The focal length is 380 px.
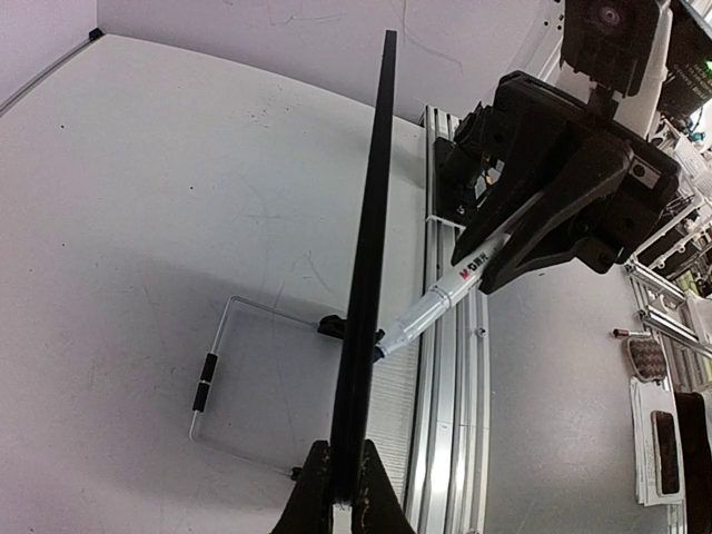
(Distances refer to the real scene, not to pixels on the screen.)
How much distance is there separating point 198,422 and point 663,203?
1.223ft

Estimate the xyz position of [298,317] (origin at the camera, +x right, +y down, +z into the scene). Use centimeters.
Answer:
(-5.1, 6.1, 39.6)

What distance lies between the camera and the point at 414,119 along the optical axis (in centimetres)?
72.3

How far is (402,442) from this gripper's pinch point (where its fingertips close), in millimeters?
296

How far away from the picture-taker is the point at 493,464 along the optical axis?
1.182 ft

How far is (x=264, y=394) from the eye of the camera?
1.114 feet

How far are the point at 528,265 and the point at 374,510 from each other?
0.390ft

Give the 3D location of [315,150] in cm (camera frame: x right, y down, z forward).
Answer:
(-4.7, -16.5, 55.5)

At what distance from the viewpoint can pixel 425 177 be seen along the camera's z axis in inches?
23.83

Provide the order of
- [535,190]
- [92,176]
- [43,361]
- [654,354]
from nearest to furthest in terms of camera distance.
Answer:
[535,190]
[43,361]
[92,176]
[654,354]

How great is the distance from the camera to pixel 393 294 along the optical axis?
17.88 inches

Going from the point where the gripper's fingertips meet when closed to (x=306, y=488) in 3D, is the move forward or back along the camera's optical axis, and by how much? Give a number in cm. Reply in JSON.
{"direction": "back", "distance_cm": 2.5}

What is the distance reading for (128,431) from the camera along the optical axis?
277 mm

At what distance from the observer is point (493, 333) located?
0.464 m

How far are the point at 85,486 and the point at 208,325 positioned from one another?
0.665 feet

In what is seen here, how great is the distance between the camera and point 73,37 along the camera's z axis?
21.69 inches

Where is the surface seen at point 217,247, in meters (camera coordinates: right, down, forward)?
(-0.146, -0.014, 0.412)

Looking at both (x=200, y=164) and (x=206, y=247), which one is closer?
(x=206, y=247)

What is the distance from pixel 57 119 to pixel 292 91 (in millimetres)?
406

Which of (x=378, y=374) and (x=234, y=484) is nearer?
(x=234, y=484)

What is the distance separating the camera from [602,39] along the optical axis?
98mm

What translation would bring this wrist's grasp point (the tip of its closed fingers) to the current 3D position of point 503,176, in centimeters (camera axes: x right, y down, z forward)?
(6.1, -8.5, 4.4)

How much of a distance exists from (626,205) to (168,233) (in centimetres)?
42.4

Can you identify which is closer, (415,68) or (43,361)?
(43,361)

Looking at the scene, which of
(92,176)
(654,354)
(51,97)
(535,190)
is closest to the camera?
(535,190)

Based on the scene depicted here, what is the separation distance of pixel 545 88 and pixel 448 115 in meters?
0.605

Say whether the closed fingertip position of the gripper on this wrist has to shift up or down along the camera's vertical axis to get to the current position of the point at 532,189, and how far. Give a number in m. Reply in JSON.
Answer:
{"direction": "up", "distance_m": 0.081}
